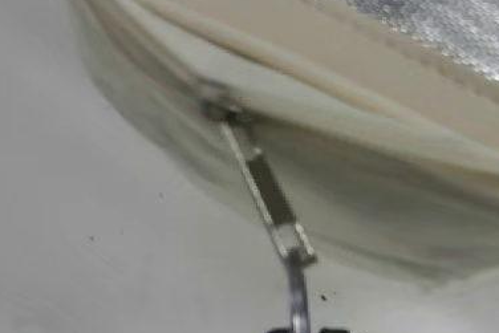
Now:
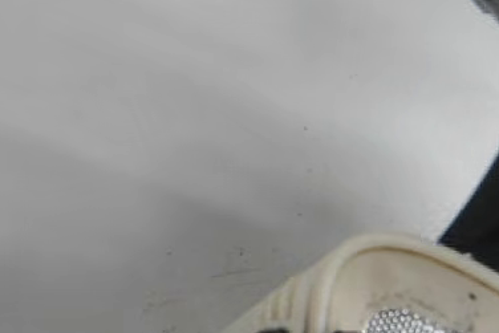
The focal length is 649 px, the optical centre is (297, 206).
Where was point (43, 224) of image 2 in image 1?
out of view
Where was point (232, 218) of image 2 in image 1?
out of view
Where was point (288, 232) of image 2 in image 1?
out of view
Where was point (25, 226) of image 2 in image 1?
out of view
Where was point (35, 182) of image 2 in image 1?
out of view
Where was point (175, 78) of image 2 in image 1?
out of view
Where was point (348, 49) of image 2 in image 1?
out of view
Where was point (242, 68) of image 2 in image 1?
out of view
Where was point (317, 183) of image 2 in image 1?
out of view
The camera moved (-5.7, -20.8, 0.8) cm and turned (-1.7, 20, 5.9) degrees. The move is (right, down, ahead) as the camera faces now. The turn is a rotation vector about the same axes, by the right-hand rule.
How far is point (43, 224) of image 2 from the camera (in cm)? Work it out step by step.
Match in image 1: out of view, so can't triangulate
Depth by eye ≈ 19.5 cm
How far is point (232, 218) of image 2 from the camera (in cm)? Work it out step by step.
Match in image 1: out of view, so can't triangulate
Depth by eye ≈ 21.0 cm
